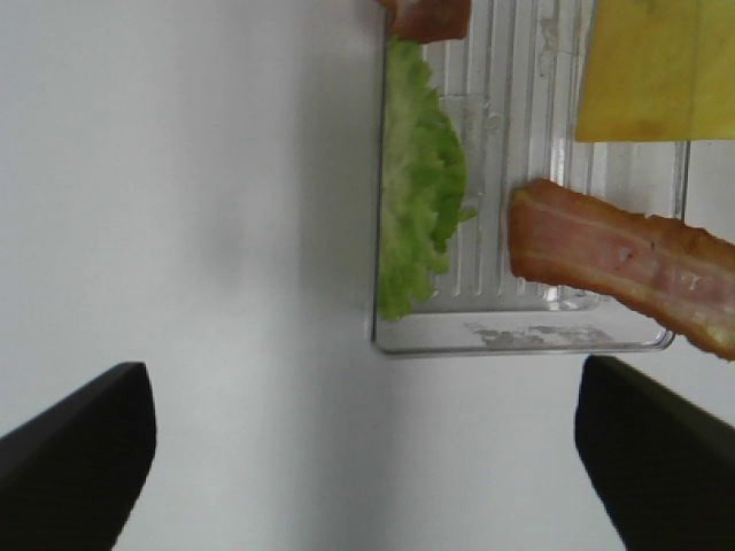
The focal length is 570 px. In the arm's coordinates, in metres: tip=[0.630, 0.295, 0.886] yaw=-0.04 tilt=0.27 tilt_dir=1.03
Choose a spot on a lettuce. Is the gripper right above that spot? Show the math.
Lettuce: at (425, 165)
Where the gripper would land: (316, 276)
Error right in the picture ≈ 0.034 m
Error up in the picture ≈ 0.051 m
Picture right, in the arm's axes = (cos(yaw), sin(yaw)) = (cos(-0.04), sin(-0.04)) = (0.999, -0.040)
Picture up, in the arm's axes = (-sin(yaw), cos(yaw)) = (0.040, 0.999)
Move = error right · picture right + error up · picture up = 0.034 · (0.999, -0.040) + 0.051 · (0.040, 0.999) = (0.036, 0.050) m
Goal = tip + move = (0.630, 0.295) + (0.036, 0.050) = (0.666, 0.345) m
Distance to move = √(0.036² + 0.050²) = 0.062 m
Lined up (within 0.02 m)? 0.062 ≥ 0.02, so no
